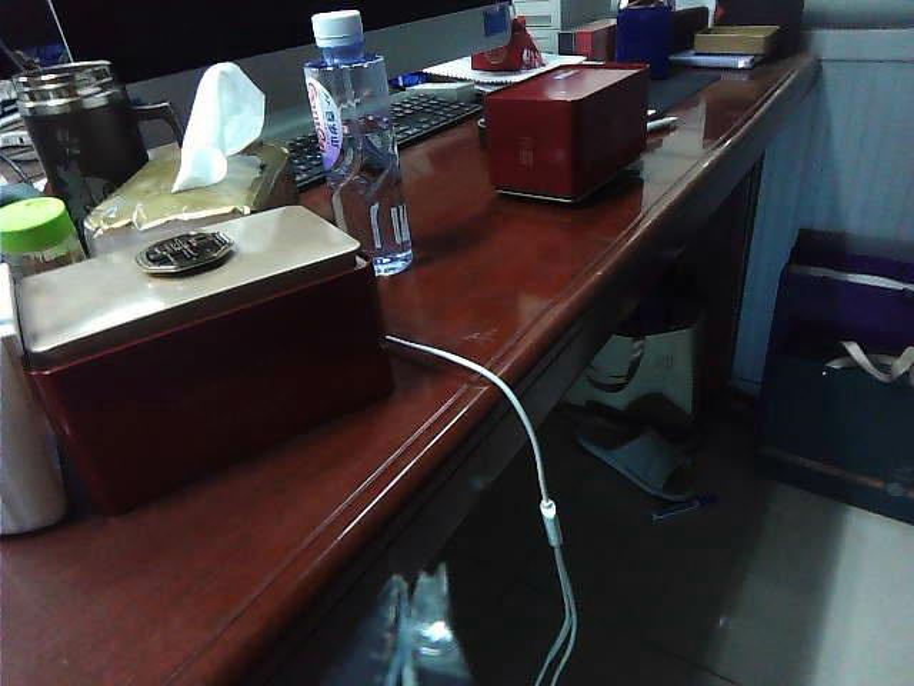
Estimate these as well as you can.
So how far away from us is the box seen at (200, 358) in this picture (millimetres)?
That's 300 mm.

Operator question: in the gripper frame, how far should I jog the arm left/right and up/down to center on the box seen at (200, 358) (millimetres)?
Move 117 mm left and 82 mm down.

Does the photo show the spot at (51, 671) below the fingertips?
Yes.

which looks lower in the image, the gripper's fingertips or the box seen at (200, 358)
The gripper's fingertips are lower in the image.

